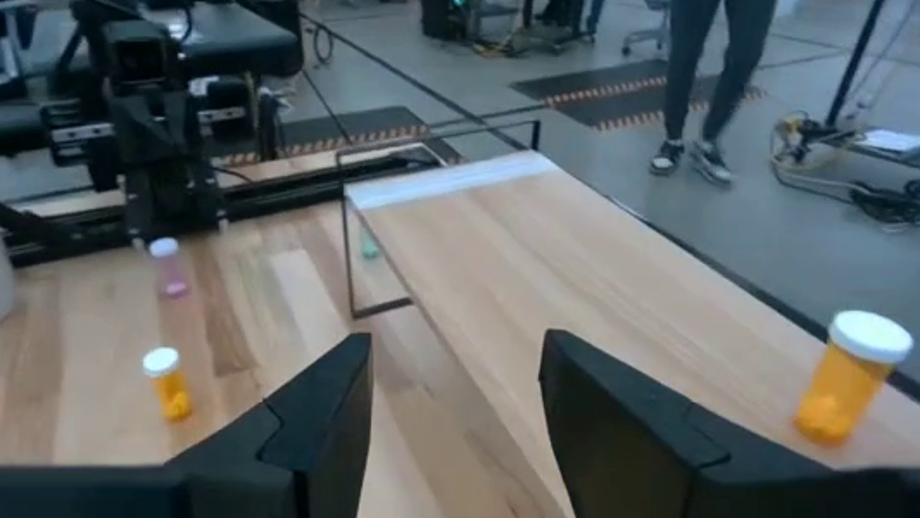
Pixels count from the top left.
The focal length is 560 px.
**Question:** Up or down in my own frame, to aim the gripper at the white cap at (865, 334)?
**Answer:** down

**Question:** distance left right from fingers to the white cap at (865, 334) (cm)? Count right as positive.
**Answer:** 18.0

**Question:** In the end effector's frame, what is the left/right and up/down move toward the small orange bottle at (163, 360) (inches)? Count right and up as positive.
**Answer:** [-8.1, -6.9]

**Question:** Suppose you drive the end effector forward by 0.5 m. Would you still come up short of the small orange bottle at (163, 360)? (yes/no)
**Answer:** no

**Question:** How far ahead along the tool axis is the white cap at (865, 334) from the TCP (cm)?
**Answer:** 11.0

